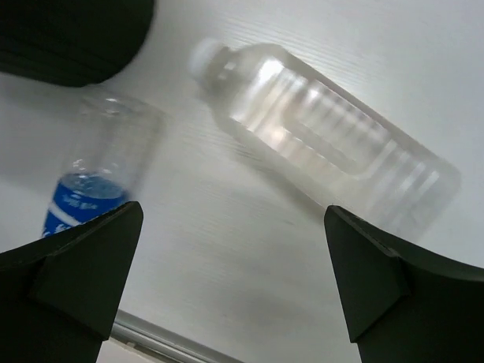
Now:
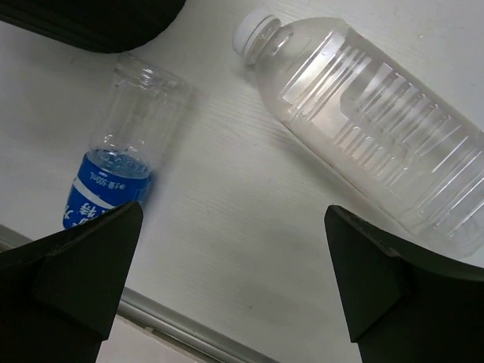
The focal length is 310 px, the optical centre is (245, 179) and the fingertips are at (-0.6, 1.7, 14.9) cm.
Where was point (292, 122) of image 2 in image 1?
[243, 138]
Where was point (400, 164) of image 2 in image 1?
[340, 170]
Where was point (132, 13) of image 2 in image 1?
[94, 51]
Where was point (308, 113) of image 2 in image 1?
[255, 129]
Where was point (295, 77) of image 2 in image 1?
[243, 98]
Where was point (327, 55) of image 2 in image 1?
[268, 77]
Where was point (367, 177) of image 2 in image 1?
[313, 183]
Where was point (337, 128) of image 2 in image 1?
[281, 141]
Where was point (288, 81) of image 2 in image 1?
[237, 102]
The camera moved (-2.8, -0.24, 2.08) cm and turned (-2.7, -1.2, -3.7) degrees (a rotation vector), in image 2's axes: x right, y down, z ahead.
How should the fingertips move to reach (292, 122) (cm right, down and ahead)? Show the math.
Match in image 1: (243, 138)
Lens distortion: small
With the camera's turn undone = (243, 138) rotated by (2.7, 1.2, 3.7) degrees = (253, 123)
Parallax in x = 253 - 292 = -39 px
Pixels from centre = 253 - 245 = 8 px
Depth = (focal length × move right - pixels from centre × move ahead) / parallax = (310 × (-2.8) - 8 × 2.08) / (-39) = (-868 - 16.64) / (-39) = -884.64 / (-39) = 22.7 cm
Right of the camera = (x - centre x) × depth / focal length = (292 - 245) × 22.7 / 310 = 3.4 cm
Down from the camera = (y - centre y) × depth / focal length = (122 - 179) × 22.7 / 310 = -4.2 cm
From the fingertips = (right, down, depth) - fingertips = (3.4, -4.2, 22.7) - (-0.6, 1.7, 14.9) = (4.0, -5.9, 7.8) cm
Would the fingertips close on that exact spot? no
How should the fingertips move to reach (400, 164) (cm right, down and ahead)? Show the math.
Match in image 1: (340, 170)
Lens distortion: small
With the camera's turn undone = (340, 170) rotated by (2.7, 1.2, 3.7) degrees = (348, 162)
Parallax in x = 348 - 400 = -52 px
Pixels from centre = 348 - 245 = 103 px
Depth = (focal length × move right - pixels from centre × move ahead) / parallax = (310 × (-2.8) - 103 × 2.08) / (-52) = (-868 - 214.24) / (-52) = -1082.24 / (-52) = 20.8 cm
Right of the camera = (x - centre x) × depth / focal length = (400 - 245) × 20.8 / 310 = 10.4 cm
Down from the camera = (y - centre y) × depth / focal length = (164 - 179) × 20.8 / 310 = -1.0 cm
From the fingertips = (right, down, depth) - fingertips = (10.4, -1.0, 20.8) - (-0.6, 1.7, 14.9) = (11.0, -2.7, 5.9) cm
Would the fingertips close on that exact spot? no
